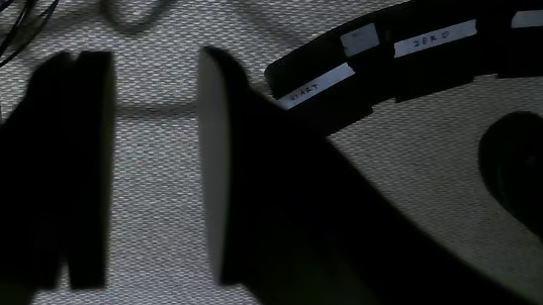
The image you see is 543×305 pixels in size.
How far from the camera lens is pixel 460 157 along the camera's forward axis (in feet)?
3.300

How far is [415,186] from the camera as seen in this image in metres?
1.010

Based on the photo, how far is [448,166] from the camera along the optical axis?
1.009 meters

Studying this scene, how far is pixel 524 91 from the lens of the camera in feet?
3.178

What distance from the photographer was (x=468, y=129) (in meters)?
0.981

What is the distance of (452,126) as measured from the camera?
96.9cm

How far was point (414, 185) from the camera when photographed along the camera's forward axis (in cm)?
100.9
